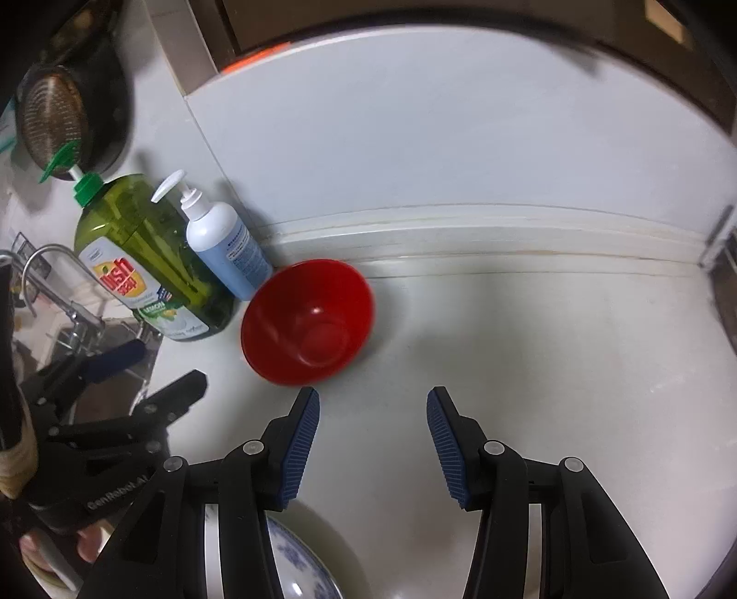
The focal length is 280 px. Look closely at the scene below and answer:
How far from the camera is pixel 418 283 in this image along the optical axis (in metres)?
0.307

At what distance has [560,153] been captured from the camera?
0.651 feet

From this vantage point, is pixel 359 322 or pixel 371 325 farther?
pixel 359 322

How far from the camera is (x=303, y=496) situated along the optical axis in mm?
209

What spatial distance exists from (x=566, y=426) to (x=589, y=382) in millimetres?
53

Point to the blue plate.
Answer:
(294, 567)

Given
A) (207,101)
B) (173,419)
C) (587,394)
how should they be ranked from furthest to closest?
(587,394) → (207,101) → (173,419)

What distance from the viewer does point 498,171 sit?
233 millimetres

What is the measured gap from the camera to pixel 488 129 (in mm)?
196

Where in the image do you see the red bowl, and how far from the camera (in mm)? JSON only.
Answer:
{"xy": [307, 340], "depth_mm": 275}

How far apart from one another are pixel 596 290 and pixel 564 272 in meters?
0.048

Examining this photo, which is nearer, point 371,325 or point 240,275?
point 371,325

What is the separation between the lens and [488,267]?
0.991 feet

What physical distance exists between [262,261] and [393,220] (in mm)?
154

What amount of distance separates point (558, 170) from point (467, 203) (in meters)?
0.109

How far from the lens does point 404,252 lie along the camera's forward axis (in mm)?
323

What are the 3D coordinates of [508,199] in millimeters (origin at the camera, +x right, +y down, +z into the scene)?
(143, -124, 259)

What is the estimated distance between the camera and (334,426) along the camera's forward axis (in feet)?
0.790

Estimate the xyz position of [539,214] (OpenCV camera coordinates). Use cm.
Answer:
(18.7, -11.3, 26.4)
